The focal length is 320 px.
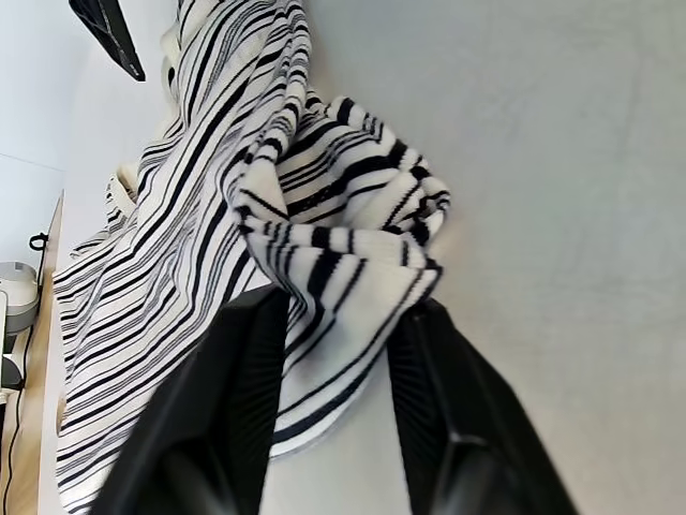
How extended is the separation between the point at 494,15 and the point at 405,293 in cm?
9.9

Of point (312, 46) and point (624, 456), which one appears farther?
point (312, 46)

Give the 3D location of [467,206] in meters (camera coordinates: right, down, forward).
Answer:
(0.035, -0.020, 0.093)

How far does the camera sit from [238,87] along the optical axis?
162 mm

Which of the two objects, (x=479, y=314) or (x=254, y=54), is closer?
(x=479, y=314)

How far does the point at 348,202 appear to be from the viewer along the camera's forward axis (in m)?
0.105

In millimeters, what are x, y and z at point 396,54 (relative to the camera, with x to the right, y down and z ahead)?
(20, -83, 122)

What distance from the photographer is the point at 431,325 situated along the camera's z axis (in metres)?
0.069

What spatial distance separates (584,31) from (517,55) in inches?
0.68

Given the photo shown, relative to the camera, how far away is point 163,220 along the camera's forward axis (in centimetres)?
19.3

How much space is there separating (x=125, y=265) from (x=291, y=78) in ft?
0.544

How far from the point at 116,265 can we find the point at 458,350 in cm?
24.0

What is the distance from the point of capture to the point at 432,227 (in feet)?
0.303

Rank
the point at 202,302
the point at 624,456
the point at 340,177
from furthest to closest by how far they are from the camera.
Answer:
1. the point at 202,302
2. the point at 340,177
3. the point at 624,456

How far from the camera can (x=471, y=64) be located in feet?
0.347

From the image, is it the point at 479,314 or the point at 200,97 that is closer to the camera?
the point at 479,314

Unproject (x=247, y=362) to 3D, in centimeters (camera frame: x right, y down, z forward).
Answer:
(-2.0, 1.8, 6.6)

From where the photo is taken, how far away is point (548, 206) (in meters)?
0.086

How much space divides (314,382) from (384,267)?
0.139 feet

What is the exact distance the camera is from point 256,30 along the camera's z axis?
16.1 cm

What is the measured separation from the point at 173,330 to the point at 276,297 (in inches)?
4.77

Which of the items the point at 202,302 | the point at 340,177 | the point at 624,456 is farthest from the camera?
the point at 202,302

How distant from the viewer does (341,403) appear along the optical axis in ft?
0.316
